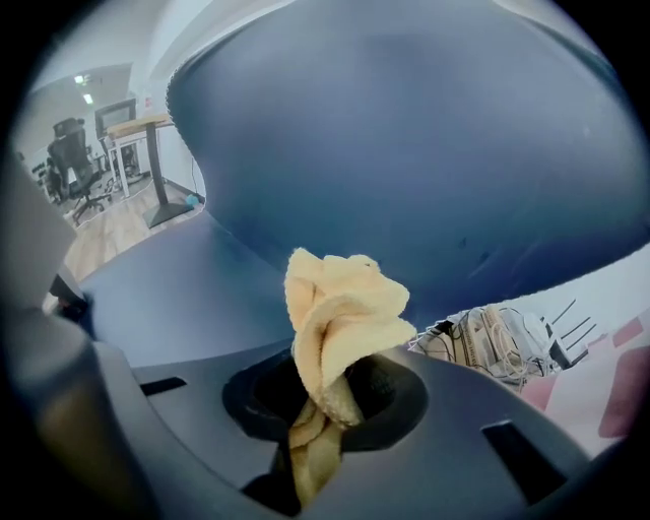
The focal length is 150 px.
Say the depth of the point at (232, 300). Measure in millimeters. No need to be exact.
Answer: 132 mm
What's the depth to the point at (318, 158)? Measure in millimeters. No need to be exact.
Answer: 93 mm
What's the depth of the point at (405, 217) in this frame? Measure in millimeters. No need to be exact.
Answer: 80 mm
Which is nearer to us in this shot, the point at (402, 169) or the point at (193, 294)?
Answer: the point at (402, 169)
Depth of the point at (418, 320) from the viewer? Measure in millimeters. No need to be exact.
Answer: 106 mm
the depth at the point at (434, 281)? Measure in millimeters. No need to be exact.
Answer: 86 mm
